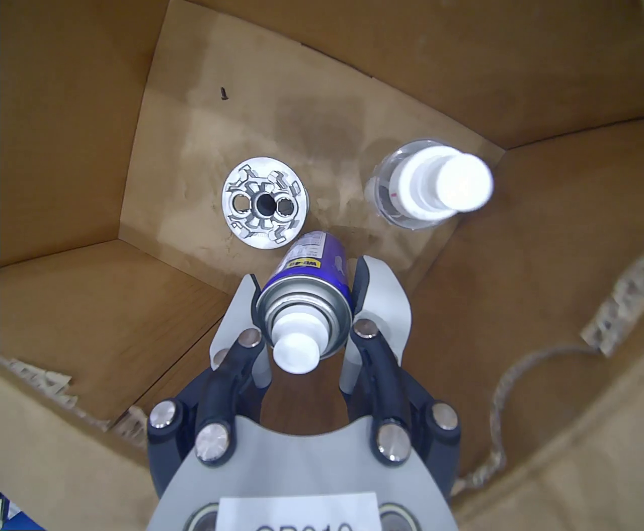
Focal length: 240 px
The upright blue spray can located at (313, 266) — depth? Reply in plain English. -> The distance from the camera to the upright blue spray can located at (313, 266) is 4.3 in.
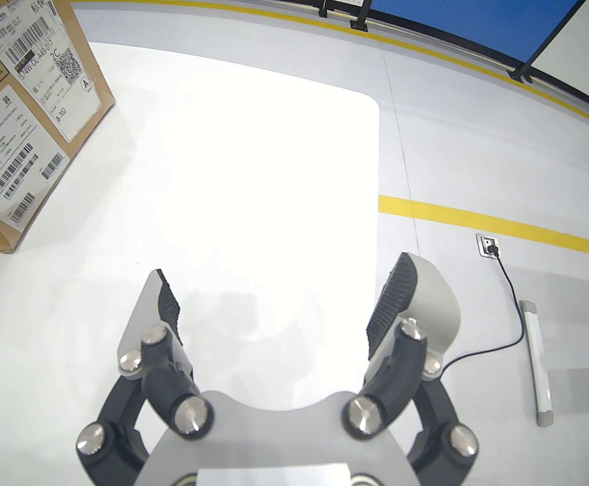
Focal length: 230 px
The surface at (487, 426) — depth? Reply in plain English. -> The distance from the camera to the surface at (487, 426) is 28.1 in.
